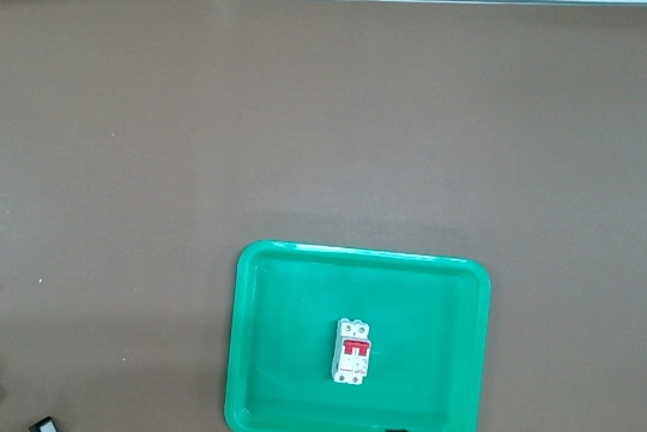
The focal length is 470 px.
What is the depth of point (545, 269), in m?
0.627
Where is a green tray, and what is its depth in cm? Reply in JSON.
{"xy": [423, 305], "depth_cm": 63.0}
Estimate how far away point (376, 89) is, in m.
0.625
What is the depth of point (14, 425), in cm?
64.0
